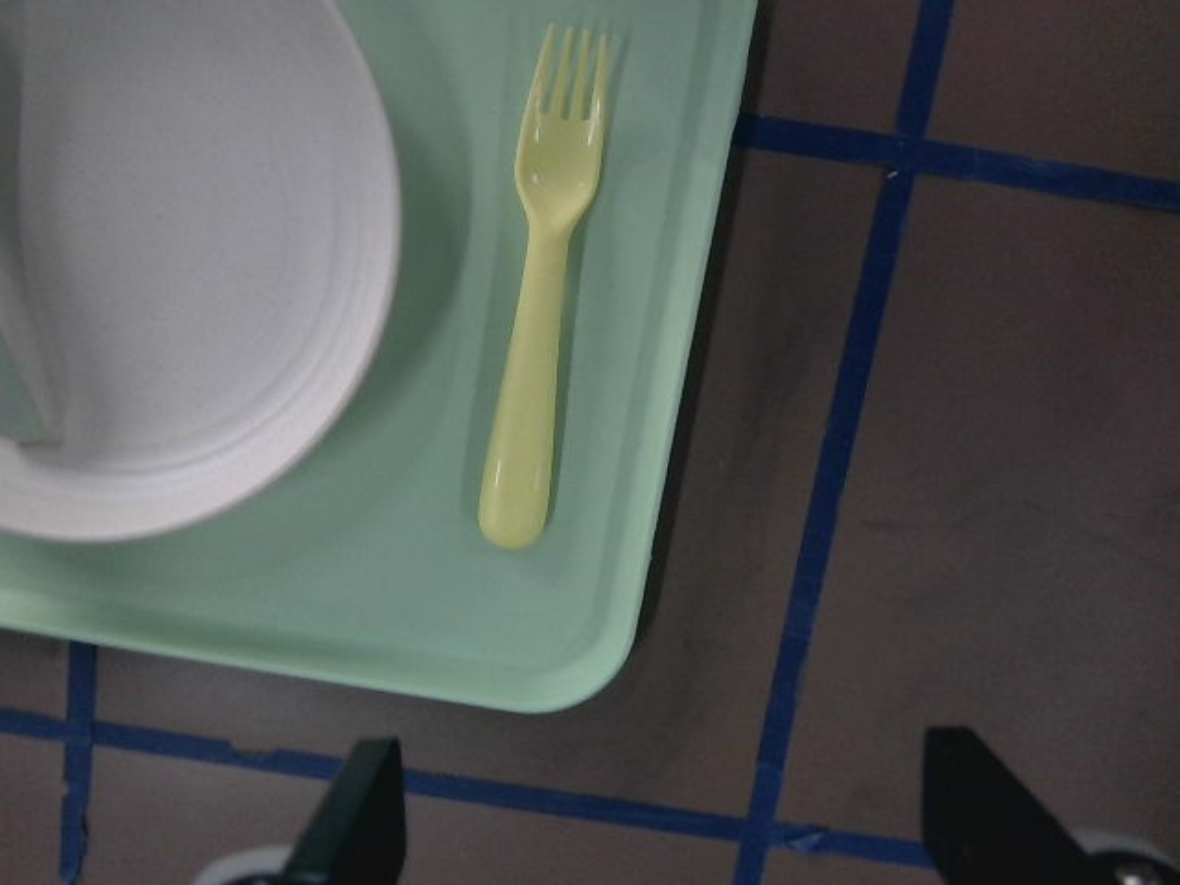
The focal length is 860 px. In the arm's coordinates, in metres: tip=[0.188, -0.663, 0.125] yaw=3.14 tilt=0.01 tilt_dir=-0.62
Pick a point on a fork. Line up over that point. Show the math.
Fork: pixel (539, 314)
Spot straight below the gripper: (638, 590)
Offset right in the image ≈ -0.029 m
Offset up in the image ≈ 0.088 m
Image right, in the arm's axes = (cos(yaw), sin(yaw)) = (cos(3.14), sin(3.14)) = (-1.000, 0.002)
Image up, in the arm's axes = (-sin(yaw), cos(yaw)) = (-0.002, -1.000)
Move = offset right · image right + offset up · image up = -0.029 · (-1.000, 0.002) + 0.088 · (-0.002, -1.000) = (0.029, -0.088) m
New position = tip + move = (0.188, -0.663) + (0.029, -0.088) = (0.217, -0.751) m
Distance to move = √(0.029² + (-0.088)²) = 0.093 m
Lined up to begin with (within 0.02 m)? 0.093 ≥ 0.02, so no
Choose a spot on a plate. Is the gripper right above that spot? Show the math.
Plate: pixel (187, 277)
Spot straight below the gripper: (638, 590)
Offset right in the image ≈ -0.138 m
Offset up in the image ≈ 0.103 m
Image right, in the arm's axes = (cos(yaw), sin(yaw)) = (cos(3.14), sin(3.14)) = (-1.000, 0.002)
Image up, in the arm's axes = (-sin(yaw), cos(yaw)) = (-0.002, -1.000)
Move = offset right · image right + offset up · image up = -0.138 · (-1.000, 0.002) + 0.103 · (-0.002, -1.000) = (0.138, -0.103) m
New position = tip + move = (0.188, -0.663) + (0.138, -0.103) = (0.326, -0.766) m
Distance to move = √(0.138² + (-0.103)²) = 0.172 m
Lined up (within 0.02 m)? 0.172 ≥ 0.02, so no
